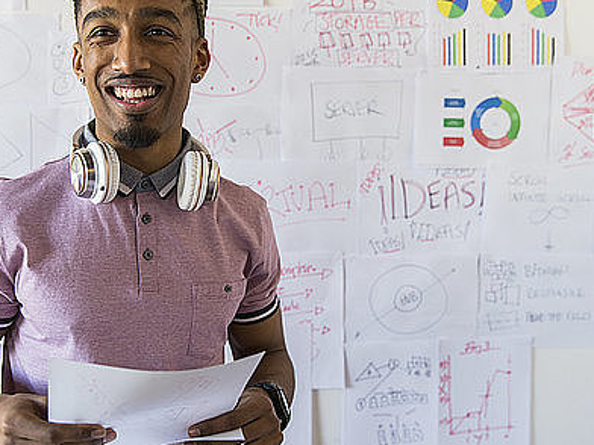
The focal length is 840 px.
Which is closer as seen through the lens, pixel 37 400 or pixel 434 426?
pixel 37 400

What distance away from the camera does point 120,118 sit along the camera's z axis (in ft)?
3.67

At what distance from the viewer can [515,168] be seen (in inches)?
86.4

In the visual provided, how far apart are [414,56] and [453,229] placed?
1.46 ft

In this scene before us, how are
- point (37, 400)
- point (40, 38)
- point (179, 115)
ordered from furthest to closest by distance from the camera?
1. point (40, 38)
2. point (179, 115)
3. point (37, 400)

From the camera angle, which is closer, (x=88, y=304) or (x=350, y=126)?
(x=88, y=304)

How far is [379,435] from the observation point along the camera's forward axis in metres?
2.17

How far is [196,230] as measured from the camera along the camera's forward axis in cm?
117

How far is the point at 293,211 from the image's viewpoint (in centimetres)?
209

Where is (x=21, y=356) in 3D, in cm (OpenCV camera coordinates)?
(-37, 18, 112)

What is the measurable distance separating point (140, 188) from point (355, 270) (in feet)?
3.52

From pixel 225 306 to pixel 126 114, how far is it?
0.98 ft

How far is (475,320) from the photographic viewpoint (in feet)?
7.21

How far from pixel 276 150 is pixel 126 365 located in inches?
41.6

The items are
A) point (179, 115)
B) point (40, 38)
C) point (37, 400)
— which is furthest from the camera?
point (40, 38)

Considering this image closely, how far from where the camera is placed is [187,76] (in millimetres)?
1171

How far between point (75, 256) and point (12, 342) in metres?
0.17

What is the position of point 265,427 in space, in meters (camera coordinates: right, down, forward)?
(-0.04, 0.27, 1.12)

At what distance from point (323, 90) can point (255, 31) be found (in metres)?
0.22

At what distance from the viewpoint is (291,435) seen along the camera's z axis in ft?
6.93

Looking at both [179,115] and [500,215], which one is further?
[500,215]

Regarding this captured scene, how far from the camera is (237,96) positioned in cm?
204

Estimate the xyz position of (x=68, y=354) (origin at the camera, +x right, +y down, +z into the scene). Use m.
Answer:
(-0.29, 0.17, 1.07)
